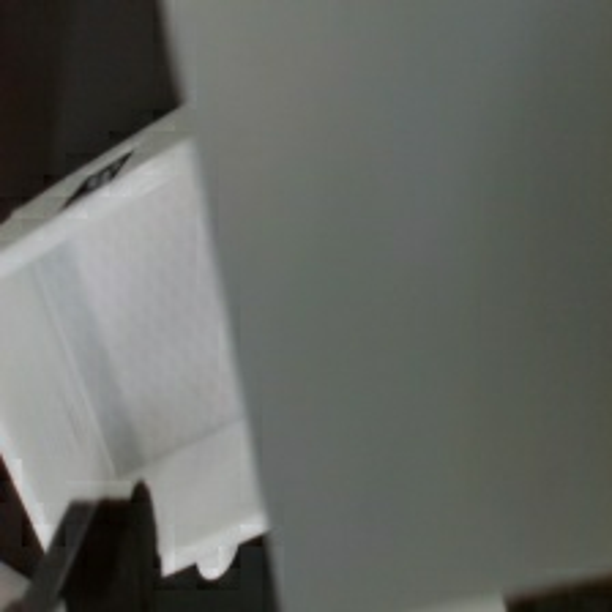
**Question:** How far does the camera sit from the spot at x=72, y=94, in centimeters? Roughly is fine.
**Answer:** 16 centimetres

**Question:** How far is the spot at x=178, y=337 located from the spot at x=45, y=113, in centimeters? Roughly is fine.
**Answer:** 7 centimetres

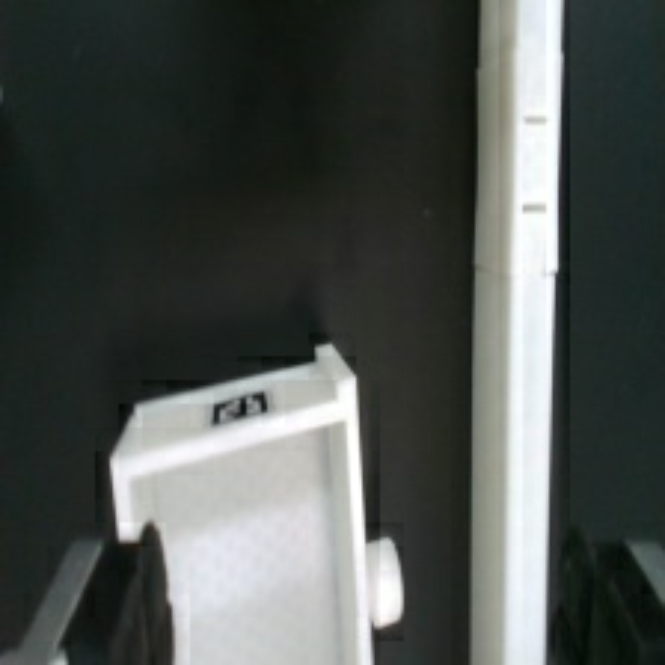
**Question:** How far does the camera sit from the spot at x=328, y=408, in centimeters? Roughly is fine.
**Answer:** 17 centimetres

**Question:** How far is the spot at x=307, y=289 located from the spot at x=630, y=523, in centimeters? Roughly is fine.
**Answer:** 19 centimetres

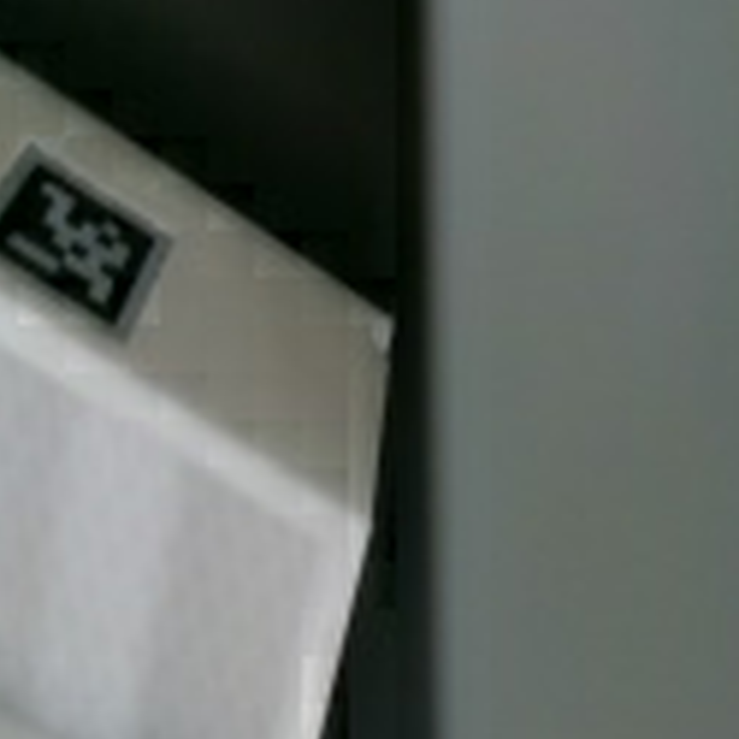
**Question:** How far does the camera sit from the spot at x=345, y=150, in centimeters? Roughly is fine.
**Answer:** 17 centimetres

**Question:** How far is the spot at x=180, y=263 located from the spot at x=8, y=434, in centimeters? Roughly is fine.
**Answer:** 5 centimetres

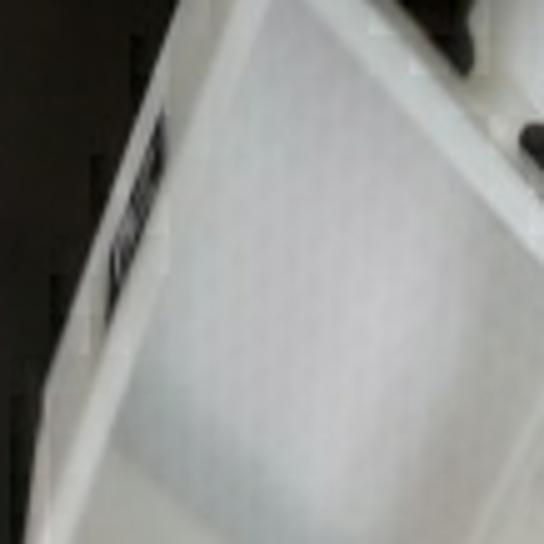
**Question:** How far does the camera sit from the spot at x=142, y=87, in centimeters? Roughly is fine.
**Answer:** 16 centimetres

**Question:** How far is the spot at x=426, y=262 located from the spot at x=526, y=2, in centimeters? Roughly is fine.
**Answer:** 5 centimetres

